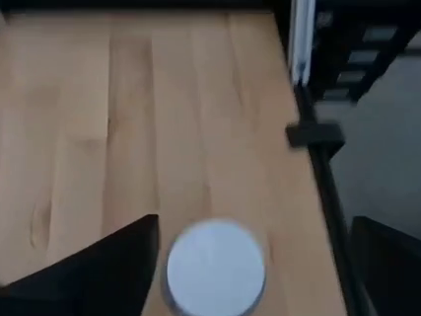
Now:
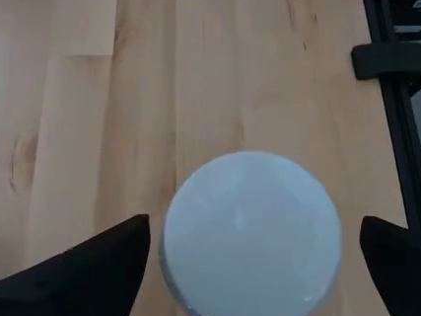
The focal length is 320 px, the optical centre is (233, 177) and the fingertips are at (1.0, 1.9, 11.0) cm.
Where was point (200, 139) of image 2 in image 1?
[178, 200]
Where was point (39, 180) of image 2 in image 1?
[54, 237]
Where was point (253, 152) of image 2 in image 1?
[216, 220]
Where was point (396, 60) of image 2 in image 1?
[317, 134]
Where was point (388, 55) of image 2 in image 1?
[311, 130]
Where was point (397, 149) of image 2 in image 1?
[324, 200]
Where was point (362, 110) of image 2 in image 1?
[294, 172]
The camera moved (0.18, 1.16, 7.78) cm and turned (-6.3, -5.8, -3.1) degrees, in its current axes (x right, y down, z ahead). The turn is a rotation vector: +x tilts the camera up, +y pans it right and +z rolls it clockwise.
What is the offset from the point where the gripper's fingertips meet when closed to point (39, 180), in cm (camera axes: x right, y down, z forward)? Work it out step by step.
Same point in image 1: (54, 237)
Lens distortion: small
With the camera's turn undone = (54, 237) rotated by (6.3, 5.8, 3.1) degrees = (94, 191)
Shift in x = 94 - 39 = 55 px
Pixels from centre = 94 - 233 = -139 px
Depth = (focal length * move right - pixels from centre * move ahead) / shift = (320 * 0.18 - (-139) * 7.78) / 55 = (57.6 - (-1081.42)) / 55 = 1139.02 / 55 = 20.7 cm
Right of the camera = (x - centre x) * depth / focal length = (39 - 233) * 20.7 / 320 = -12.5 cm
Down from the camera = (y - centre y) * depth / focal length = (180 - 177) * 20.7 / 320 = 0.2 cm
From the fingertips = (right, down, depth) - fingertips = (-12.5, 0.2, 20.7) - (1.0, 1.9, 11.0) = (-13.5, -1.7, 9.7) cm
Between the fingers? no
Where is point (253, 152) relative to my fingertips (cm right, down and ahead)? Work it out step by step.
Same point in image 1: (216, 220)
Lens distortion: small
With the camera's turn undone = (216, 220) rotated by (6.3, 5.8, 3.1) degrees = (247, 184)
Shift in y = 184 - 152 = 32 px
Pixels from centre = 184 - 177 = 7 px
Depth = (focal length * move down - pixels from centre * move ahead) / shift = (320 * 1.16 - 7 * 7.78) / 32 = (371.2 - 54.46) / 32 = 316.74 / 32 = 9.9 cm
Right of the camera = (x - centre x) * depth / focal length = (253 - 233) * 9.9 / 320 = 0.6 cm
Down from the camera = (y - centre y) * depth / focal length = (152 - 177) * 9.9 / 320 = -0.8 cm
From the fingertips = (right, down, depth) - fingertips = (0.6, -0.8, 9.9) - (1.0, 1.9, 11.0) = (-0.4, -2.7, -1.1) cm
Between the fingers? no
